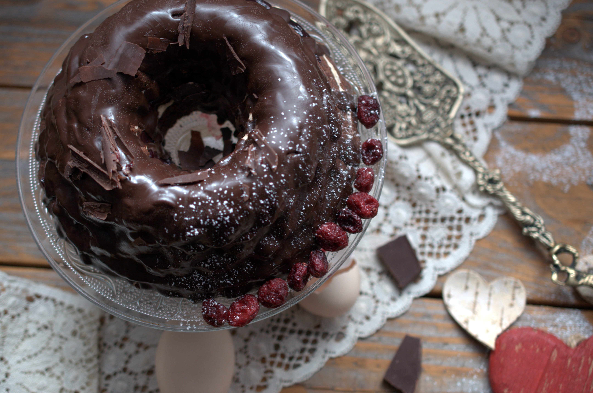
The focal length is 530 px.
<question>From this photo, how wide is the white wooden heart at (483, 303)?
Options: 5 cm | 11 cm | 8 cm | 4 cm</question>
<answer>5 cm</answer>
<question>I'd like the distance from the camera to the white wooden heart at (483, 303).
Options: 35 cm | 17 cm</question>
<answer>35 cm</answer>
